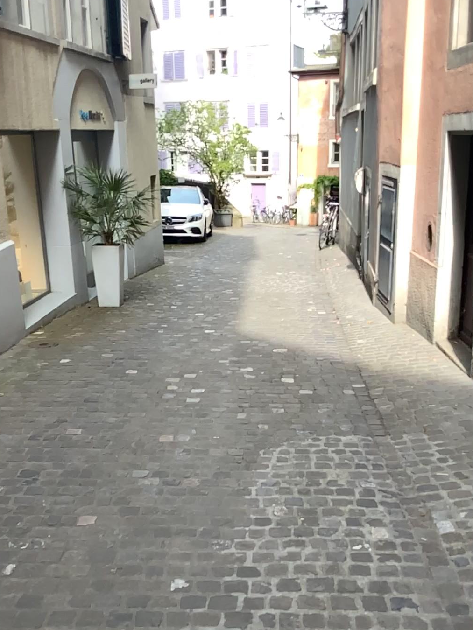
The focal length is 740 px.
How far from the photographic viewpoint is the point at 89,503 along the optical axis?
134 inches

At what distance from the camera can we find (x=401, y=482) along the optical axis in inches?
142

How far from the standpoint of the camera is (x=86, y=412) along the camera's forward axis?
467 centimetres

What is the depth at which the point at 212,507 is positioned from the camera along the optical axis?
133 inches

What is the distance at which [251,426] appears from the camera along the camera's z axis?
14.6 ft

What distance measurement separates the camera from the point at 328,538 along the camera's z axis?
10.1 ft

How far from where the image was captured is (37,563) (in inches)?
113

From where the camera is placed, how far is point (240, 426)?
14.6ft

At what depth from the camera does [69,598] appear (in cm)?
264

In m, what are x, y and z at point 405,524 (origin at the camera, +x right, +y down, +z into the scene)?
(0.73, 0.91, 3.17)
